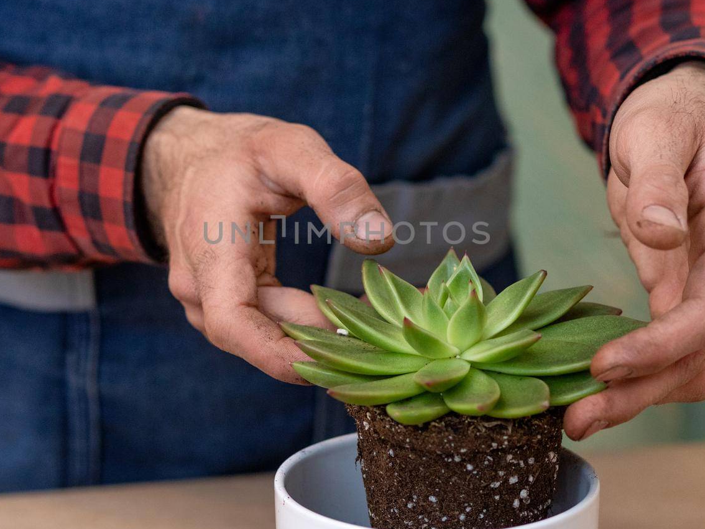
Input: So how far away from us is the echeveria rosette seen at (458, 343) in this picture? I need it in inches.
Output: Close to 24 inches.
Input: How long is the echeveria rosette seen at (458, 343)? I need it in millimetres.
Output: Maybe 134 millimetres.
